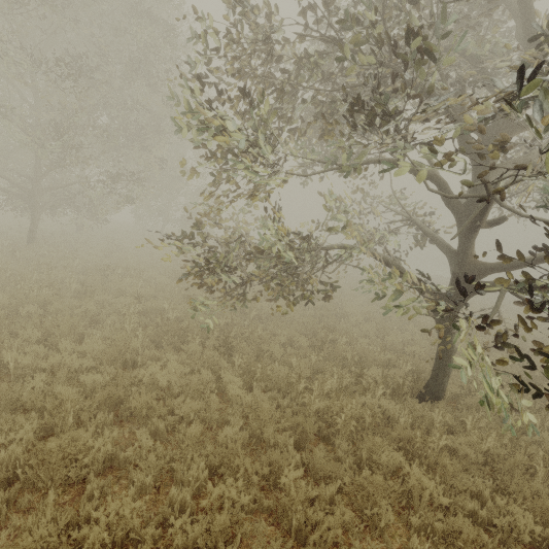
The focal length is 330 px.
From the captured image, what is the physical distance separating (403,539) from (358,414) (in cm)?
207

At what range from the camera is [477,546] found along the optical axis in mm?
4047

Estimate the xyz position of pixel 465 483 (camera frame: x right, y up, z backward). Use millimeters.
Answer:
(2987, -3294, -5334)

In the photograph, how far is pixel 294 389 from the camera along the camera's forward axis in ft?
22.9

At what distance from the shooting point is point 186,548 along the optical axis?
3501 millimetres

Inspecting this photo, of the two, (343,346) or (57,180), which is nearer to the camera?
(343,346)

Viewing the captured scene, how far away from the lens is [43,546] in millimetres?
3116

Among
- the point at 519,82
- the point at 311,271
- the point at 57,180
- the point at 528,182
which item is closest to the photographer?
the point at 519,82

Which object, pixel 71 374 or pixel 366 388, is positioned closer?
pixel 71 374

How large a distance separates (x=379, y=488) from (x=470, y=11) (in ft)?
34.8

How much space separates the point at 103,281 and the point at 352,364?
8.67 meters

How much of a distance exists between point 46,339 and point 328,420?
21.3ft

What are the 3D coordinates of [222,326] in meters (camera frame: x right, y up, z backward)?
(-1.56, -1.54, -9.80)

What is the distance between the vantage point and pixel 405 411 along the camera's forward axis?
650cm

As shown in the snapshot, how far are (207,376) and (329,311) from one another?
7054 mm

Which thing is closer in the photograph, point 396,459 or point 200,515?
point 200,515

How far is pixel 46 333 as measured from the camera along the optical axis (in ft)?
24.4

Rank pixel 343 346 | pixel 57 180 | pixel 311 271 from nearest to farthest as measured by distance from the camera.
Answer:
pixel 311 271, pixel 343 346, pixel 57 180

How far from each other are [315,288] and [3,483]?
5.00 m

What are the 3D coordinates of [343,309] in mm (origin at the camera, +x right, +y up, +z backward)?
(3049, -1567, -14872)

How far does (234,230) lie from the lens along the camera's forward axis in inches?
310

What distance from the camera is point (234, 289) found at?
7341mm

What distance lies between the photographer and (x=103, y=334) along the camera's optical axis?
7.91 meters
